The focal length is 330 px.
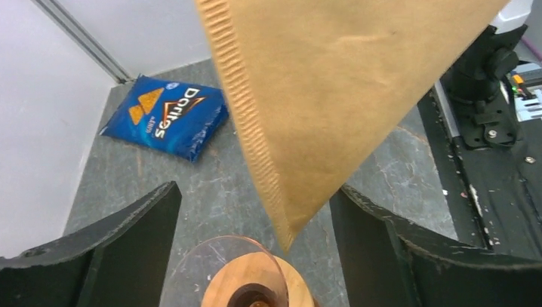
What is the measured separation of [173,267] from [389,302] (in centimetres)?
50.8

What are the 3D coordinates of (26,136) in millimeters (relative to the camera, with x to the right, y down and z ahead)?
(-480, -33, 616)

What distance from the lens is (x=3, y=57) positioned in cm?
59.4

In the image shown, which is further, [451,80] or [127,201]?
[127,201]

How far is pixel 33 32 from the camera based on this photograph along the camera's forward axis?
2.170 feet

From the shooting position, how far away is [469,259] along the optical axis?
0.066 m

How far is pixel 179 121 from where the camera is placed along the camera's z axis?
636mm

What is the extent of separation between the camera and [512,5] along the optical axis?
0.356 metres

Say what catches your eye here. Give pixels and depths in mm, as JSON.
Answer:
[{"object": "dripper", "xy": [254, 295], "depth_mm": 339}, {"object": "blue crisp bag", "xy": [165, 116], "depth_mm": 658}]

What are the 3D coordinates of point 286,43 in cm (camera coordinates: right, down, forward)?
(0.4, -2.8, 8.2)

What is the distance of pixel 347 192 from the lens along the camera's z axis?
130 mm

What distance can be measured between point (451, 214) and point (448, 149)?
0.102 metres

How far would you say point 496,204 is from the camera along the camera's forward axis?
429 millimetres

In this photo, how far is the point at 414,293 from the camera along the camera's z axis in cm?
7.4

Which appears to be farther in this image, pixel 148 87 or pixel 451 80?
pixel 148 87

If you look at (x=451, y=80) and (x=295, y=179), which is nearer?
(x=295, y=179)

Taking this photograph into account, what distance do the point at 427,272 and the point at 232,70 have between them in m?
0.064

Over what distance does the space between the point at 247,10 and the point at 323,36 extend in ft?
0.065
